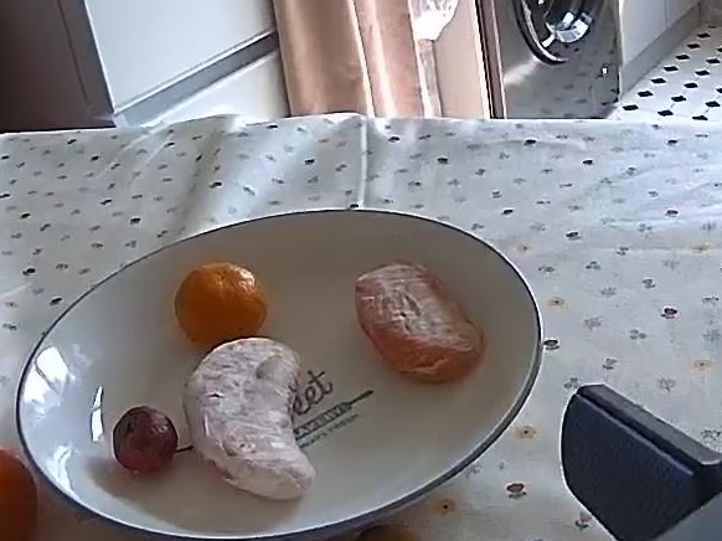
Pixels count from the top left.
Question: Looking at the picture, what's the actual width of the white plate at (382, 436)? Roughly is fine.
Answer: 20 cm

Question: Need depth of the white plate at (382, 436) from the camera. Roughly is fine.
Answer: 35 cm

